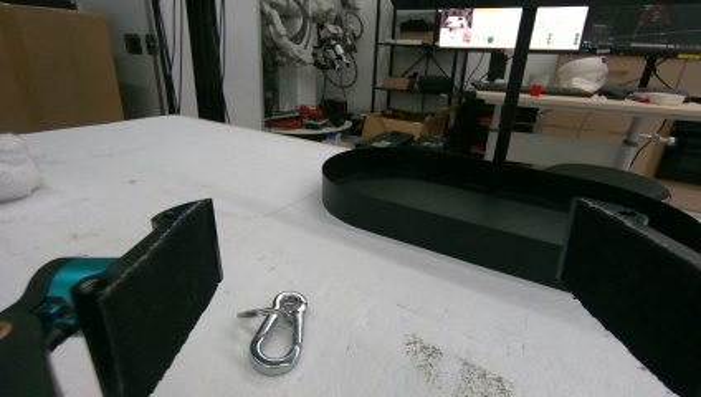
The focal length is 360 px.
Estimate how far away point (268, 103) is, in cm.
309.3
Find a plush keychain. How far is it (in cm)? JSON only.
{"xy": [20, 179], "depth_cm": 33.5}
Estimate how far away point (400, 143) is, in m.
1.799
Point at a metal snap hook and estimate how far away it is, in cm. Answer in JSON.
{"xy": [288, 308], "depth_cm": 18.7}
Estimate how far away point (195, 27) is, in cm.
133.4
